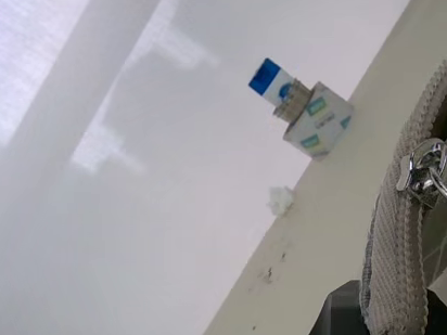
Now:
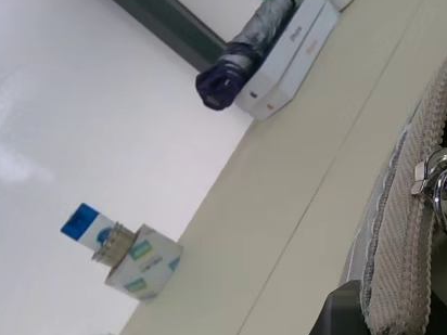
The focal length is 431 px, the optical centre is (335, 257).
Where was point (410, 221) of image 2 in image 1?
moved
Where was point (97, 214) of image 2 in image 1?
[278, 69]
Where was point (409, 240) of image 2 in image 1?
moved
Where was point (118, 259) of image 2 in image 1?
[296, 115]
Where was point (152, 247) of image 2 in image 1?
[326, 104]
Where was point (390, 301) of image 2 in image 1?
moved
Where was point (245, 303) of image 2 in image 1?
hidden
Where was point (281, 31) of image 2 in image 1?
out of view
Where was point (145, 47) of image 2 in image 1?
out of view
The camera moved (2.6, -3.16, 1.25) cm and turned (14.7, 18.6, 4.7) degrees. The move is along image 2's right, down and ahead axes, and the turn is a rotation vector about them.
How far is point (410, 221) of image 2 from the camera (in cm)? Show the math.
Same point in image 1: it moved, so can't triangulate
Depth ~ 7.3 cm
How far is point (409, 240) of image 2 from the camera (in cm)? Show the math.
Same point in image 1: it moved, so can't triangulate
Depth ~ 7.2 cm
